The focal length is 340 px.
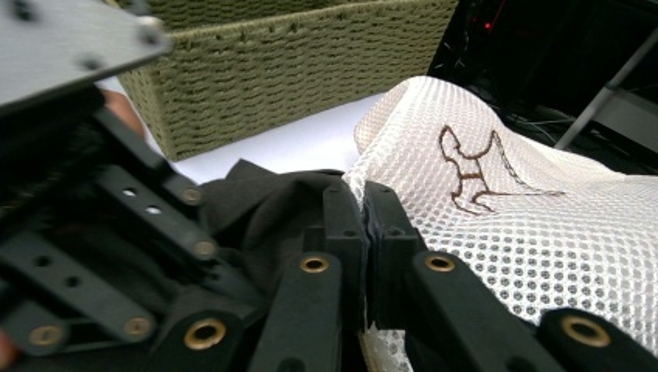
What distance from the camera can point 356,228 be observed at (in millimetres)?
82

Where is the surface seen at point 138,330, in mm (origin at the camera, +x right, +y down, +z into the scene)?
(-62, 47, 109)

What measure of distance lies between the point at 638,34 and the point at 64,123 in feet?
6.680

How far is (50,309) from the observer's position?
0.104m

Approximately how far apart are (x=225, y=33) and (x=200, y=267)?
20.7cm

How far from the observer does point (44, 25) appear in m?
0.071

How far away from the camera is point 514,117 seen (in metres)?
1.761

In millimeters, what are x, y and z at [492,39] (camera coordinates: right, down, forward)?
(843, -751, 1719)

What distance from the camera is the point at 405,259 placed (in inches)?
3.05

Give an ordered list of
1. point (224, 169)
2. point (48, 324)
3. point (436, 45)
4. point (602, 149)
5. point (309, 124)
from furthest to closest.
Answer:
point (602, 149), point (436, 45), point (309, 124), point (224, 169), point (48, 324)

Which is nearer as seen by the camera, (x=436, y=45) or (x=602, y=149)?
(x=436, y=45)

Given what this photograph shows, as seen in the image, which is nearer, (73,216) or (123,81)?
(73,216)

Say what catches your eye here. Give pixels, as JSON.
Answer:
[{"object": "cream mesh bag", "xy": [497, 202]}]

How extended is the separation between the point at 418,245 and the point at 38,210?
0.377 feet

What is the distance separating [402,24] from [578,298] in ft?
1.157

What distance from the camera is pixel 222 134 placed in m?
0.330

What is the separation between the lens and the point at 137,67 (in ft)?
0.276

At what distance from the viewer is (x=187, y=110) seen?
28.9 cm
